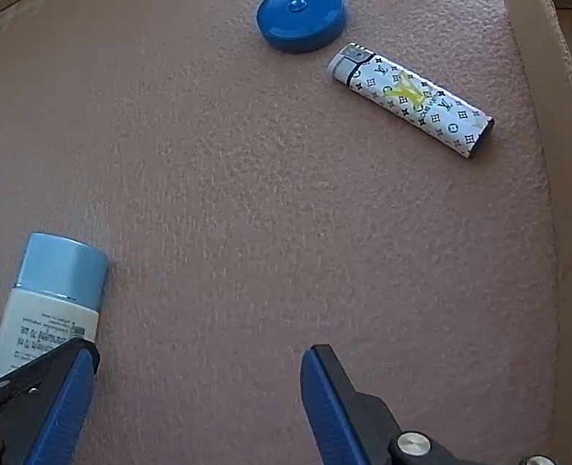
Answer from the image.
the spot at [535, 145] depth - 0.18 metres.
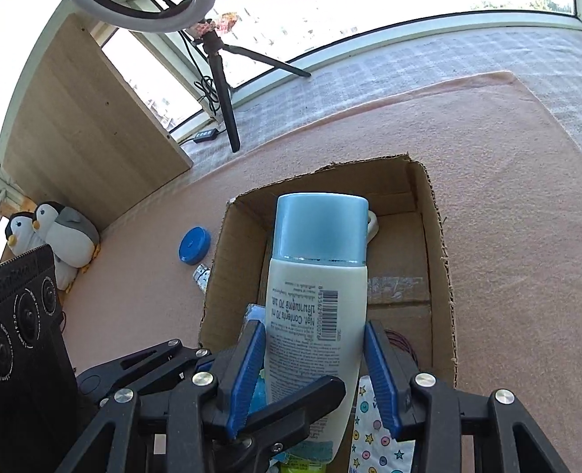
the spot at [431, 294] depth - 0.18 metres.
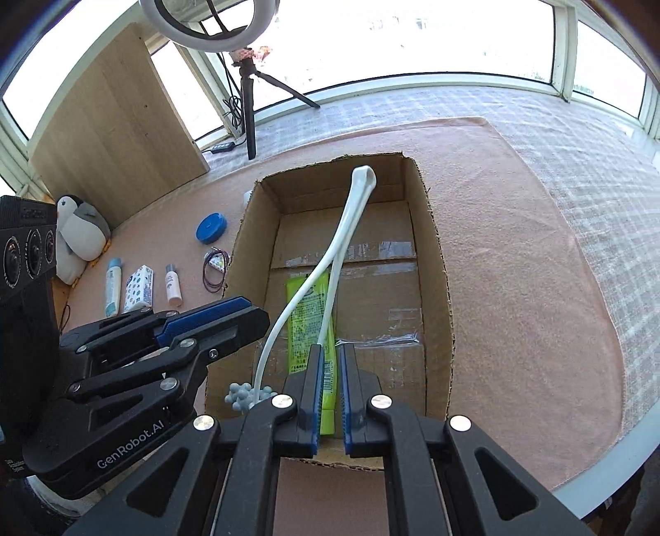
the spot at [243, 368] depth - 0.21 metres.
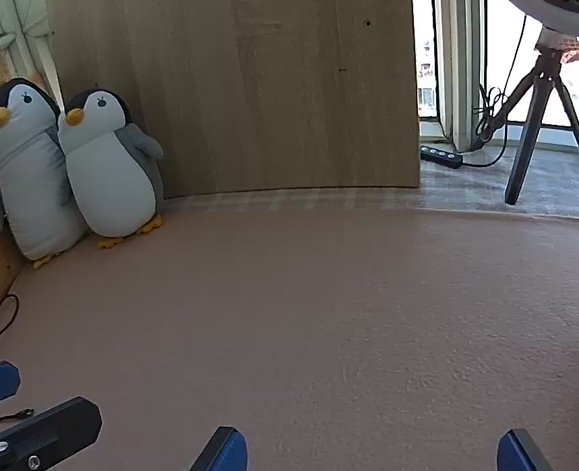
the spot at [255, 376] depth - 0.34 metres.
